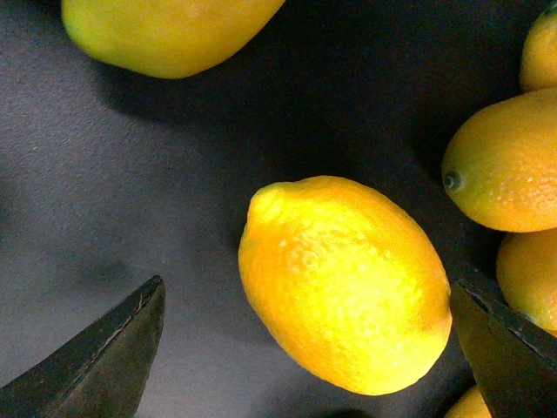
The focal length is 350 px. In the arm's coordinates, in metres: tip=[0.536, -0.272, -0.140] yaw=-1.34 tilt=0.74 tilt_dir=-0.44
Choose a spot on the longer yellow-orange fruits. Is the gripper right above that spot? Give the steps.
Longer yellow-orange fruits: at (509, 161)
Spot straight below the gripper: (306, 291)
Gap right in the picture ≈ 0.086 m
Gap up in the picture ≈ 0.046 m
Picture right, in the arm's axes = (cos(yaw), sin(yaw)) = (cos(-1.34), sin(-1.34)) = (0.229, -0.973)
Picture up, in the arm's axes = (-sin(yaw), cos(yaw)) = (0.973, 0.229)
Move = gap right × picture right + gap up × picture up = 0.086 × (0.229, -0.973) + 0.046 × (0.973, 0.229) = (0.064, -0.073) m
Goal = tip + move = (0.536, -0.272) + (0.064, -0.073) = (0.600, -0.345) m
Length of the move = √(0.064² + (-0.073)²) = 0.097 m
Lined up (within 0.02 m)? 0.097 ≥ 0.02, so no
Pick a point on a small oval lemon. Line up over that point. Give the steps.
Small oval lemon: at (343, 279)
Spot straight below the gripper: (306, 291)
Gap right in the picture ≈ 0.005 m
Gap up in the picture ≈ 0.005 m
Picture right, in the arm's axes = (cos(yaw), sin(yaw)) = (cos(-1.34), sin(-1.34)) = (0.229, -0.973)
Picture up, in the arm's axes = (-sin(yaw), cos(yaw)) = (0.973, 0.229)
Move = gap right × picture right + gap up × picture up = 0.005 × (0.229, -0.973) + 0.005 × (0.973, 0.229) = (0.006, -0.004) m
Goal = tip + move = (0.536, -0.272) + (0.006, -0.004) = (0.542, -0.276) m
Length of the move = √(0.006² + (-0.004)²) = 0.007 m
Lined up before moving (within 0.02 m)? 0.007 < 0.02, so yes
